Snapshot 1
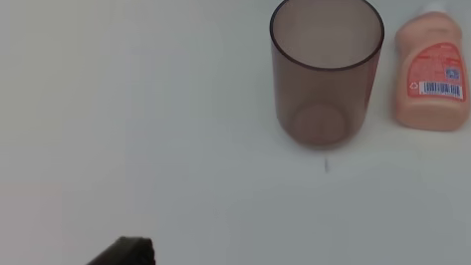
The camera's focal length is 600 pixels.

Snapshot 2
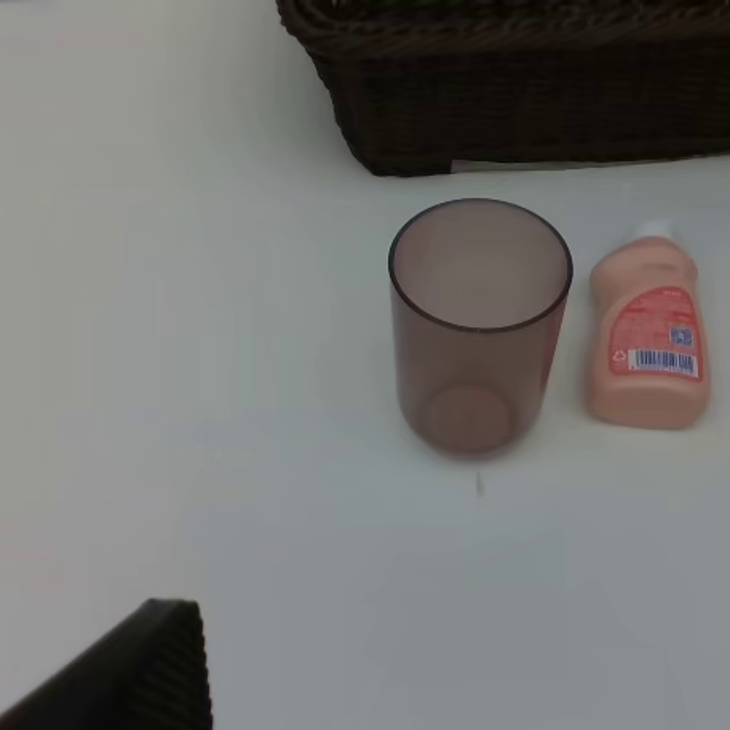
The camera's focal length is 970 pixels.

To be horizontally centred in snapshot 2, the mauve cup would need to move left.
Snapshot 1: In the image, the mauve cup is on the right.
